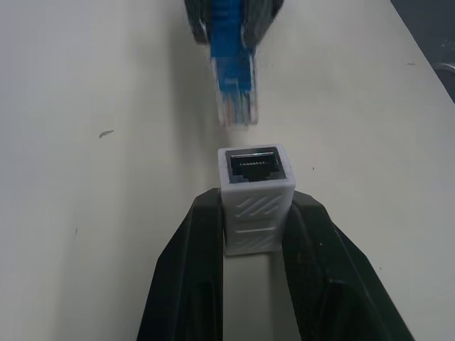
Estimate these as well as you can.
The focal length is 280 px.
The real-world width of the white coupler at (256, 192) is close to 2.0 centimetres.
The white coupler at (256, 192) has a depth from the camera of 7.6 centimetres.
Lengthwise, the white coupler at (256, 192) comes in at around 3.5 centimetres.
